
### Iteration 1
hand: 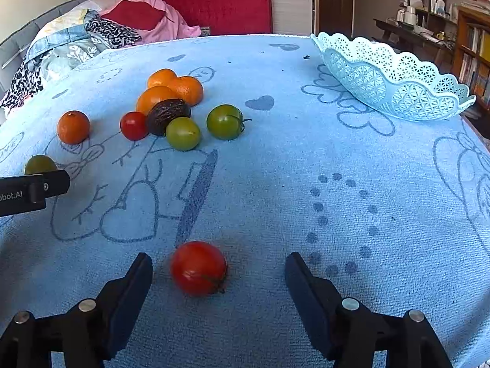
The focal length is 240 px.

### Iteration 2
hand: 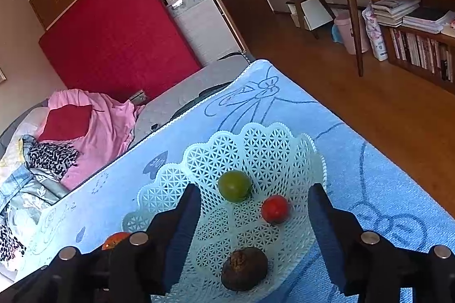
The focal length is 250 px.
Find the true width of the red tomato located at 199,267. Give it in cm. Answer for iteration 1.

Measured across, the red tomato located at 199,267 comes to 2.8 centimetres.

